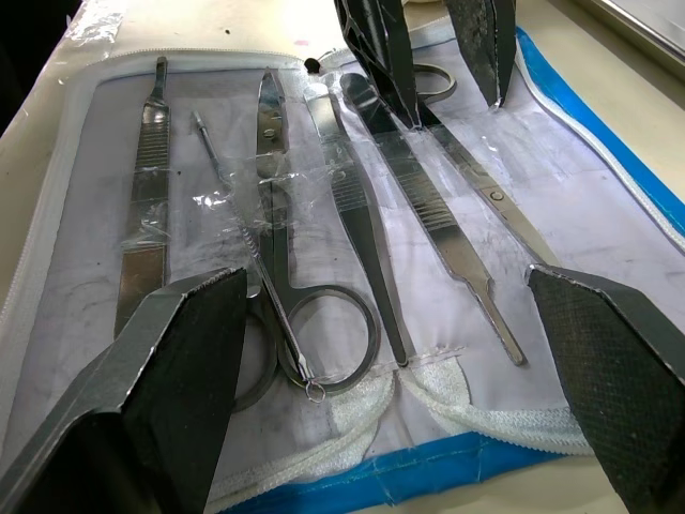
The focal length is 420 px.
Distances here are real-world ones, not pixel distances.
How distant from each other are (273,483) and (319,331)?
0.033m

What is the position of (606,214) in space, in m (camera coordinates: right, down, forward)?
(0.070, -0.010, 0.111)

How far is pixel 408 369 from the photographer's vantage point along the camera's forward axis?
0.089 m

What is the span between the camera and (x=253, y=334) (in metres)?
0.096

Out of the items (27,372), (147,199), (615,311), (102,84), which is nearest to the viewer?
(615,311)

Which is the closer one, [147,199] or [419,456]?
[419,456]

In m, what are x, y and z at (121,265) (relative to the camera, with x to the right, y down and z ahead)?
(-0.056, 0.003, 0.105)

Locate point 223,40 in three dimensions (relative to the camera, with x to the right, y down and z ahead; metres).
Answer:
(-0.054, -0.096, 0.189)

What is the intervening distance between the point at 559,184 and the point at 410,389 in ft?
0.246

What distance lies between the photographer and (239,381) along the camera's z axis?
91 millimetres

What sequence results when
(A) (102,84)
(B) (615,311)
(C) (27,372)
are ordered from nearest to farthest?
(B) (615,311), (C) (27,372), (A) (102,84)

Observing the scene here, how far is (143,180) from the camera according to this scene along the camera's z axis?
0.124m

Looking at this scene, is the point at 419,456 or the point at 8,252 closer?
the point at 419,456

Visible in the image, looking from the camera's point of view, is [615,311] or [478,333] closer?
[615,311]

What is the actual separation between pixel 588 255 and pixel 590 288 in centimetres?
3.7

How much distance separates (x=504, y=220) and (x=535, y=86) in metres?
0.065

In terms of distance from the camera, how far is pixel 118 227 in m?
0.112

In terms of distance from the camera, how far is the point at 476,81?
144mm

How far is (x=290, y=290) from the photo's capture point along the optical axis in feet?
0.333

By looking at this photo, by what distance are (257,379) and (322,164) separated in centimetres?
6.7

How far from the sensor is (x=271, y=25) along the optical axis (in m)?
0.195

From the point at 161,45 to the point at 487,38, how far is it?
142mm

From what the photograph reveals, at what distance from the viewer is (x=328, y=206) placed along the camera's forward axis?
0.387 ft
